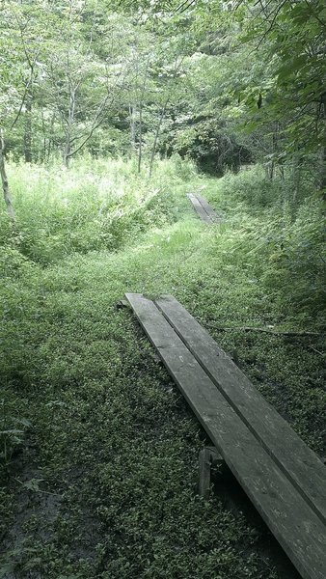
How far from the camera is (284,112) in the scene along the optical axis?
14.4 ft

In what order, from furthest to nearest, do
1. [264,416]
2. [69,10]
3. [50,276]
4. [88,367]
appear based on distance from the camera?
[69,10] > [50,276] > [88,367] > [264,416]

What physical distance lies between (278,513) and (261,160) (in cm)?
1564

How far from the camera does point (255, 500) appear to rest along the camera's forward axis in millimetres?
2727

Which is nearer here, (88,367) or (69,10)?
(88,367)

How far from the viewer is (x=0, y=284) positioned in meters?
6.71

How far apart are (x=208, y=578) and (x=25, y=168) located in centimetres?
1243

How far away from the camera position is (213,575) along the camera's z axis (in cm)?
244

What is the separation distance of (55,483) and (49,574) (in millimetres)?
768

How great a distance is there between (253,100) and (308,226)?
4.93m

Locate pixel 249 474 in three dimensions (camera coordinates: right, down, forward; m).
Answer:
(0.61, 1.30, 2.94)

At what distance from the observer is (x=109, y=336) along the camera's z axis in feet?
18.0

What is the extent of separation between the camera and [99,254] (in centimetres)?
920

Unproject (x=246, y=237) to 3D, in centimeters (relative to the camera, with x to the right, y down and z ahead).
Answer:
(195, -121, 976)

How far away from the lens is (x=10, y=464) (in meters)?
3.27

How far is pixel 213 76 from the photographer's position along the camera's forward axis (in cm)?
1454

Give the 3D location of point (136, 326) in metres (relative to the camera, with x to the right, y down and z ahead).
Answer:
(-0.38, 0.53, 5.94)

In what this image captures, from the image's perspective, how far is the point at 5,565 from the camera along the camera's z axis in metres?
2.30

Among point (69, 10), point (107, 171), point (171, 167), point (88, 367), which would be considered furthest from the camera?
point (171, 167)

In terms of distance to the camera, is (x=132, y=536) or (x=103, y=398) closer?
(x=132, y=536)

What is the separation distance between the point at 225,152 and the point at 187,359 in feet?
71.6

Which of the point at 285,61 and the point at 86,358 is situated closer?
the point at 285,61

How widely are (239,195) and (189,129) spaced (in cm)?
333
